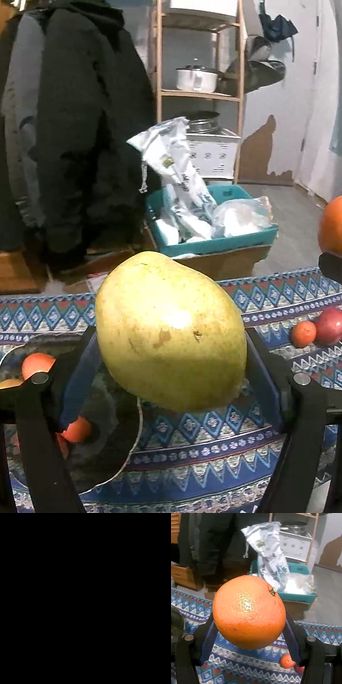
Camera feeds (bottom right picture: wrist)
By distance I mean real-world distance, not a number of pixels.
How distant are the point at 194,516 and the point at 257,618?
0.663m

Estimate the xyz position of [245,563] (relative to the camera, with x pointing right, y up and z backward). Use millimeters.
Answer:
(-60, 195, -678)

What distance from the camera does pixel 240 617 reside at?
8.2cm

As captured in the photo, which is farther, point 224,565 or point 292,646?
point 224,565

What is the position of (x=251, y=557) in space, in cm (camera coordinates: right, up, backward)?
(-2.5, 22.7, -67.6)

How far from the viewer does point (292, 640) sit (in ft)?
0.268

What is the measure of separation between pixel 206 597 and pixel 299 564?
0.634 meters

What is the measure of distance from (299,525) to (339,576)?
3.733 feet

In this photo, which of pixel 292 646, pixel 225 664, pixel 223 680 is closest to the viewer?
pixel 292 646

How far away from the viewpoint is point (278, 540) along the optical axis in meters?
0.618

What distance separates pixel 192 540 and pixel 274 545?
45.1 cm

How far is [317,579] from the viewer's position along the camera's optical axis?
1345 mm

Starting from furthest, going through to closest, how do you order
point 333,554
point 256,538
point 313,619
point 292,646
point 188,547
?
point 333,554 → point 313,619 → point 188,547 → point 256,538 → point 292,646

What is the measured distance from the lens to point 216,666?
11.73 inches

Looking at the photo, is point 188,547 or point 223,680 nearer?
point 223,680

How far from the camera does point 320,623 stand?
90.3 centimetres

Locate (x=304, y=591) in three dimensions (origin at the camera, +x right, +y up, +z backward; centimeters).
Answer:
(24.0, 2.9, -59.6)

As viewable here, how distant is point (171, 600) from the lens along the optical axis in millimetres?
438

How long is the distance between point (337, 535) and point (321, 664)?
1747 mm

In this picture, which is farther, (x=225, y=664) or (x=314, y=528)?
(x=314, y=528)

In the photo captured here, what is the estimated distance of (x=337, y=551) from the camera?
53.82 inches

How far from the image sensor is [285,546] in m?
0.717

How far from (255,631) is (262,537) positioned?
0.552m
